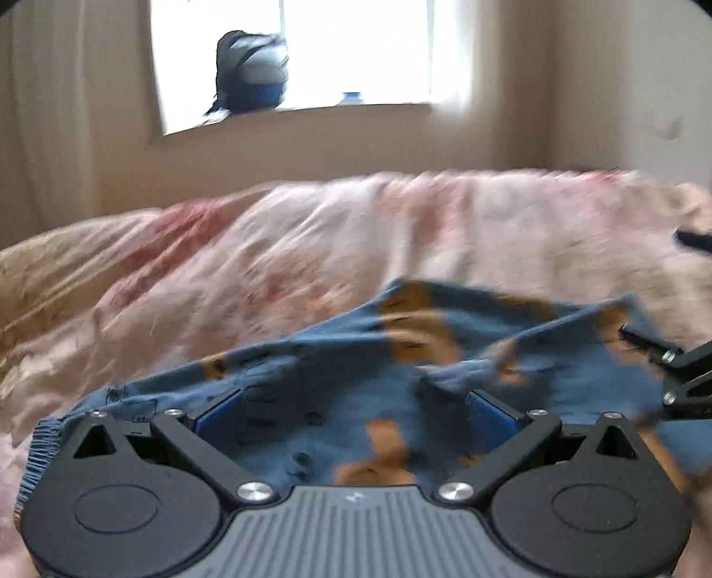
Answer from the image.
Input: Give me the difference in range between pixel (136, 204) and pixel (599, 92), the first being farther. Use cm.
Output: 32.1 cm.
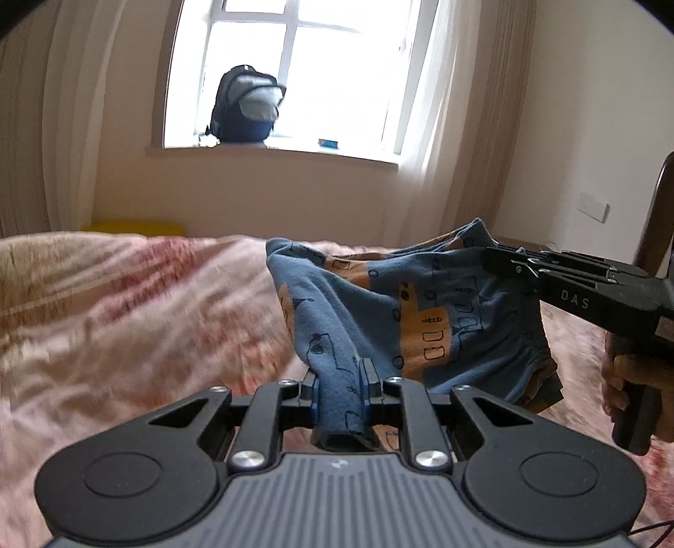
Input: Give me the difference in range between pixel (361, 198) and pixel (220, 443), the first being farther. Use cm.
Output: 153.1 cm.
